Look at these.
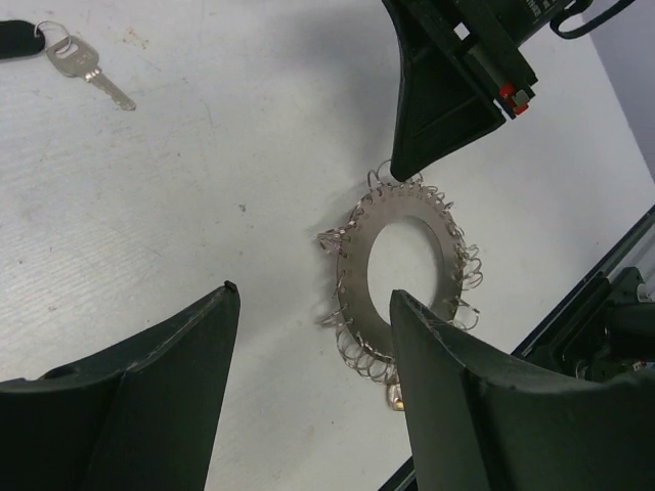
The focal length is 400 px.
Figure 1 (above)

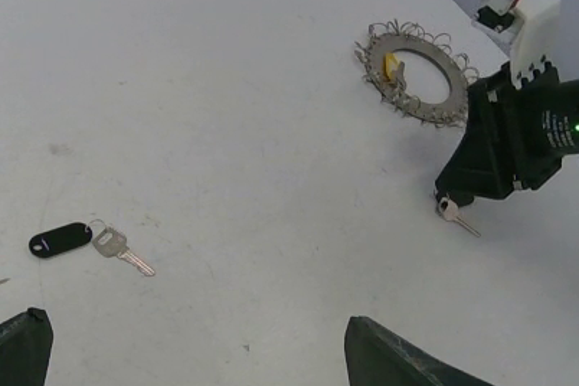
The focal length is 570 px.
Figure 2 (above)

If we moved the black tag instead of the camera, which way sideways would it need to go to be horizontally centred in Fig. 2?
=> Right
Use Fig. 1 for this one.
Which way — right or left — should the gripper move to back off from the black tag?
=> Right
